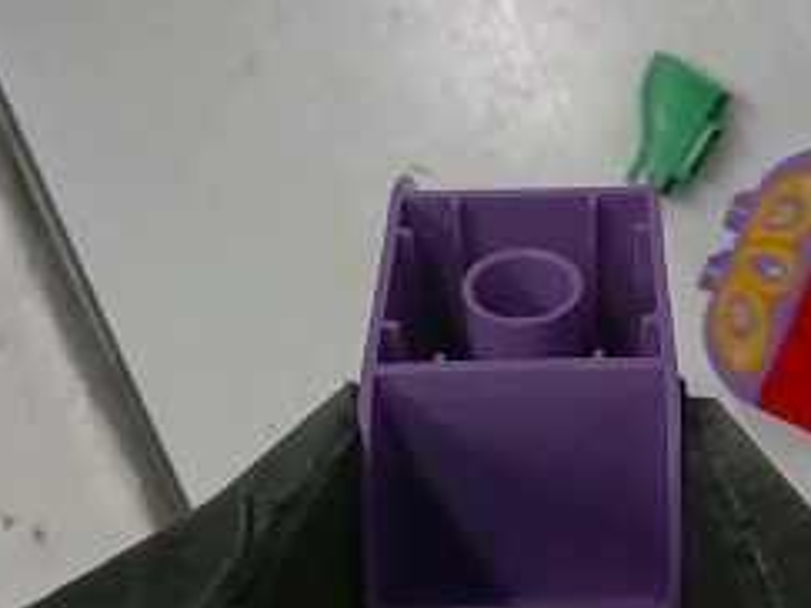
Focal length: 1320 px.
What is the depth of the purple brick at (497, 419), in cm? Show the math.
Real span ≈ 3.1 cm
Opposite edges: (362, 419), (679, 419)
Span in pixels = 679 - 362 = 317 px
Depth = focal length × real span / span in pixels = 1320 × 3.1 / 317 = 12.9 cm
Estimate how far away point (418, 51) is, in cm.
35.4
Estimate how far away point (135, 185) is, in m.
0.381
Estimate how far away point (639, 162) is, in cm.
32.8
